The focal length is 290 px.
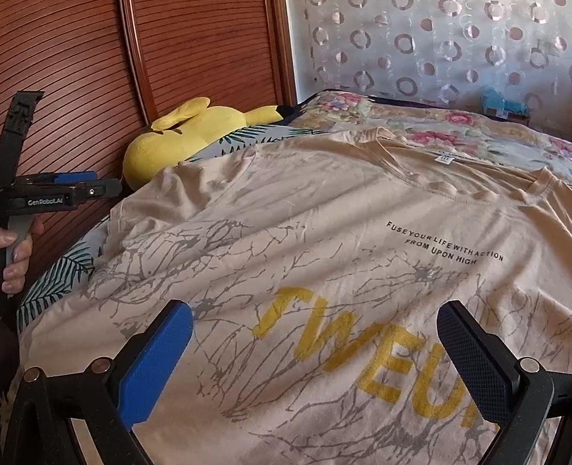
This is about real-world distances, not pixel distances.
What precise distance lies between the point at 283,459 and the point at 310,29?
2.40 meters

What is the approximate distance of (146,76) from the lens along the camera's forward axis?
73.3cm

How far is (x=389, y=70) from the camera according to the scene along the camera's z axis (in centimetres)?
174.3

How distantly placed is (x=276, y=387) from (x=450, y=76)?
207.4 cm

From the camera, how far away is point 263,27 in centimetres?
106.8

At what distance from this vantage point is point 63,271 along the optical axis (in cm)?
25.9

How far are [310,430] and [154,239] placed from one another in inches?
8.22

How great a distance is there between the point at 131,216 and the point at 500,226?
39.2cm

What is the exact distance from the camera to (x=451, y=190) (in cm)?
26.1

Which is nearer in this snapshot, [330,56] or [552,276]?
[552,276]

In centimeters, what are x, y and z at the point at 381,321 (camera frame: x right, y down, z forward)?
(5.8, 5.6, 17.0)

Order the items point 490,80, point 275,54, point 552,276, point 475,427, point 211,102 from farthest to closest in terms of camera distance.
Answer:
point 490,80 > point 275,54 > point 211,102 > point 552,276 > point 475,427

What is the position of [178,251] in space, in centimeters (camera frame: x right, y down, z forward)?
(-9.7, 1.7, 25.2)

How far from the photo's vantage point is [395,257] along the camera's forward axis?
0.21 meters

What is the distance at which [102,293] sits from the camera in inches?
8.64

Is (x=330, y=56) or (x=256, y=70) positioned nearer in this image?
(x=256, y=70)

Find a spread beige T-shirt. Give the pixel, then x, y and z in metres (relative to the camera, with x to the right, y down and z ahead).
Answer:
[364,257], at (0.059, 0.019, 0.217)

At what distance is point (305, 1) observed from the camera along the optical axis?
1.71 m
